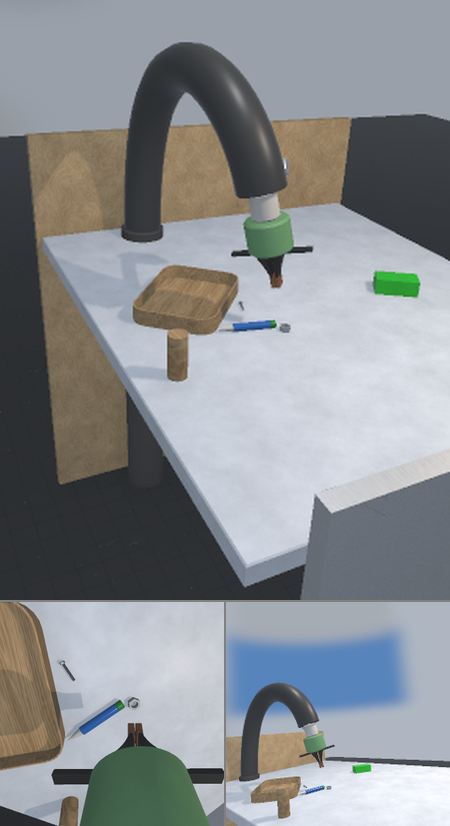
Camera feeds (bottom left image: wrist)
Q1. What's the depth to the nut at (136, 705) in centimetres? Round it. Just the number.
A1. 24

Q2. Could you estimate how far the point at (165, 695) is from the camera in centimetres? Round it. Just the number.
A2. 25

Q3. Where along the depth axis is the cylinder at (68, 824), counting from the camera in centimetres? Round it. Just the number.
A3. 27

